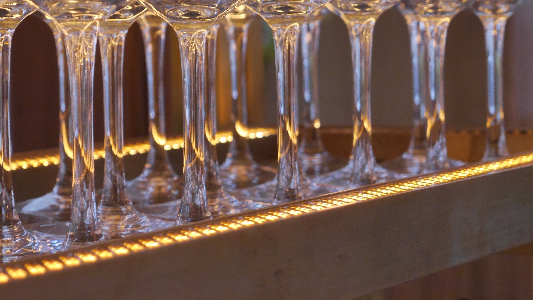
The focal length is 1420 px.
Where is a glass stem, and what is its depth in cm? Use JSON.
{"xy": [82, 129], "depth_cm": 54.8}
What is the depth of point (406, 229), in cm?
58.3
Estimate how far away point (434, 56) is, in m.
0.755
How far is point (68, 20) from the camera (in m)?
0.554
